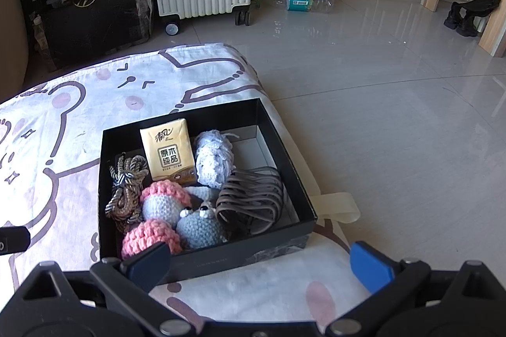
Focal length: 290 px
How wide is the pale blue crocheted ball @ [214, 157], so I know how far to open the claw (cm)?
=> 4.4
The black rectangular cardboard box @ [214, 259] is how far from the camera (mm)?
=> 250
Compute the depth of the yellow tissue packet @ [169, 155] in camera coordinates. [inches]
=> 12.3
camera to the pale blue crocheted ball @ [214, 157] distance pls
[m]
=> 0.313
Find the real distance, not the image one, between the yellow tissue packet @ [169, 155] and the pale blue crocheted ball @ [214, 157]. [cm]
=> 5.2
